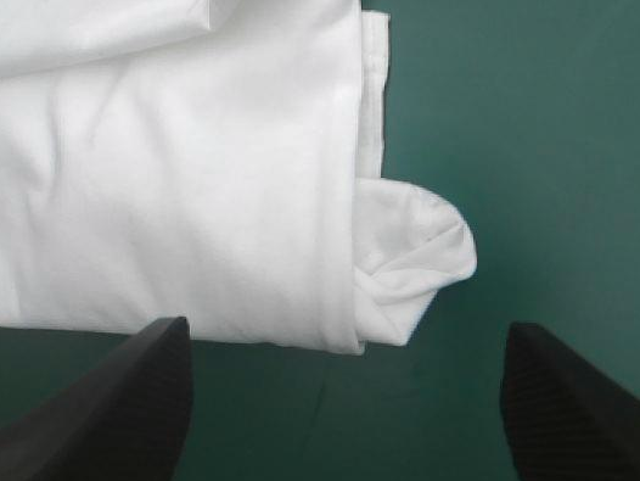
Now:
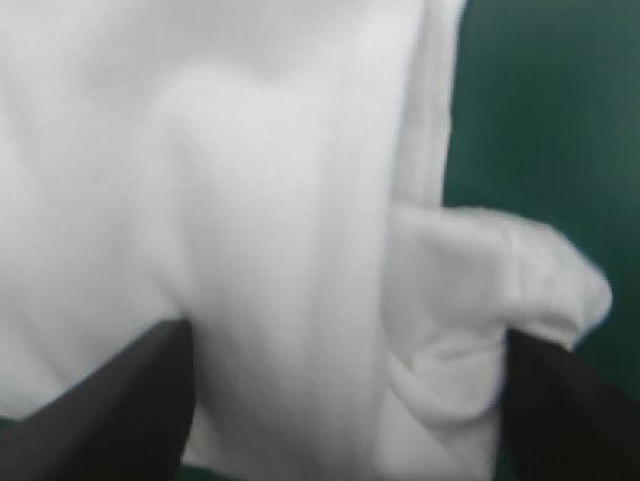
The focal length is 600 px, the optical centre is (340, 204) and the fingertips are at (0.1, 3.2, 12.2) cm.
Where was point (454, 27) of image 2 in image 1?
[381, 94]
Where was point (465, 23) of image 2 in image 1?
[387, 92]
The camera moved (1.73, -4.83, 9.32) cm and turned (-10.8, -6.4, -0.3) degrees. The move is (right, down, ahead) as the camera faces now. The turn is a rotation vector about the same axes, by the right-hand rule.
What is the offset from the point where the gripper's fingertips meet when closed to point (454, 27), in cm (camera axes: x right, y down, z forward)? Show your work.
Same point in image 1: (381, 94)
Lens distortion: small
With the camera's turn undone = (381, 94) rotated by (10.8, 6.4, 0.3) degrees = (454, -31)
Disparity in y = -31 - 27 = -58 px
Pixels from centre = -31 - 204 = -235 px
Depth = (focal length * move down - pixels from centre * move ahead) / disparity = (600 * (-4.83) - (-235) * 9.32) / (-58) = (-2898 - (-2190.2)) / (-58) = -707.8 / (-58) = 12.2 cm
Right of the camera = (x - centre x) * depth / focal length = (454 - 340) * 12.2 / 600 = 2.3 cm
Down from the camera = (y - centre y) * depth / focal length = (27 - 204) * 12.2 / 600 = -3.6 cm
Offset = (right, down, depth) - fingertips = (2.3, -3.6, 12.2) - (0.1, 3.2, 12.2) = (2.2, -6.8, 0.0) cm
Is that point where the fingertips would close? no
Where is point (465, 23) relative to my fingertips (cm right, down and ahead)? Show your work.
Same point in image 1: (387, 92)
Lens distortion: small
With the camera's turn undone = (387, 92) rotated by (10.8, 6.4, 0.3) degrees = (461, -33)
Disparity in y = -33 - 23 = -56 px
Pixels from centre = -33 - 204 = -237 px
Depth = (focal length * move down - pixels from centre * move ahead) / disparity = (600 * (-4.83) - (-237) * 9.32) / (-56) = (-2898 - (-2208.84)) / (-56) = -689.16 / (-56) = 12.3 cm
Right of the camera = (x - centre x) * depth / focal length = (465 - 340) * 12.3 / 600 = 2.6 cm
Down from the camera = (y - centre y) * depth / focal length = (23 - 204) * 12.3 / 600 = -3.7 cm
Offset = (right, down, depth) - fingertips = (2.6, -3.7, 12.3) - (0.1, 3.2, 12.2) = (2.5, -6.9, 0.1) cm
Is that point where the fingertips would close? no
